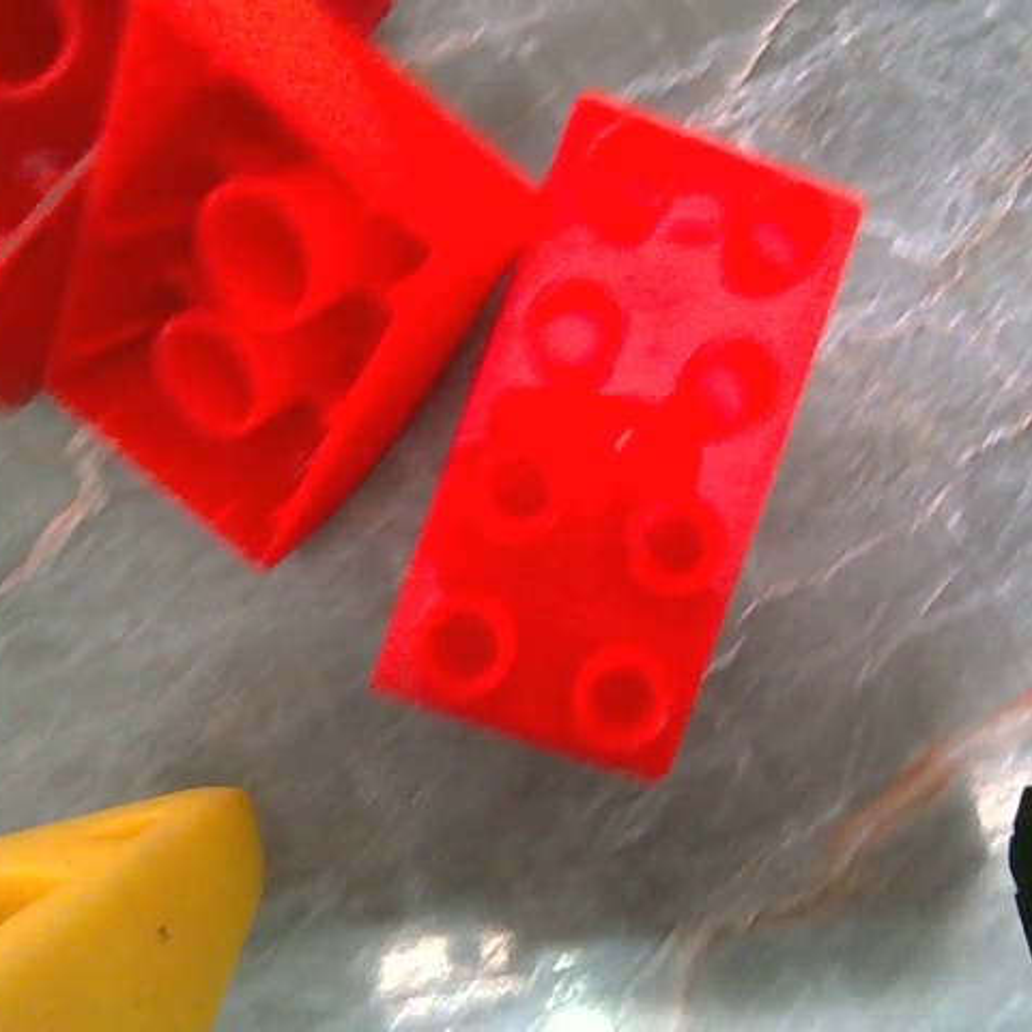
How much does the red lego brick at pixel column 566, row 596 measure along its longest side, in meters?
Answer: 0.062 m
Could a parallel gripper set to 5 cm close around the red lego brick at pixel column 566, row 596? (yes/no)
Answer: yes
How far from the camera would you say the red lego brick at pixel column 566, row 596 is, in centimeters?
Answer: 8.4 cm
